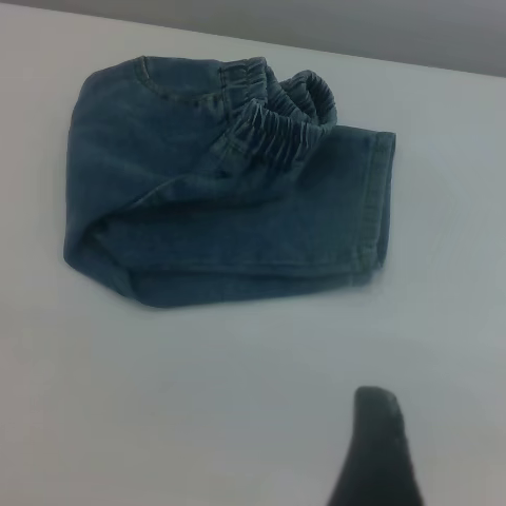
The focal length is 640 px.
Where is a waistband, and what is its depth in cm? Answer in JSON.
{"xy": [279, 120], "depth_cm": 55.8}
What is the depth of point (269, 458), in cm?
46.2
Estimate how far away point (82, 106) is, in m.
0.628
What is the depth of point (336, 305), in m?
0.543
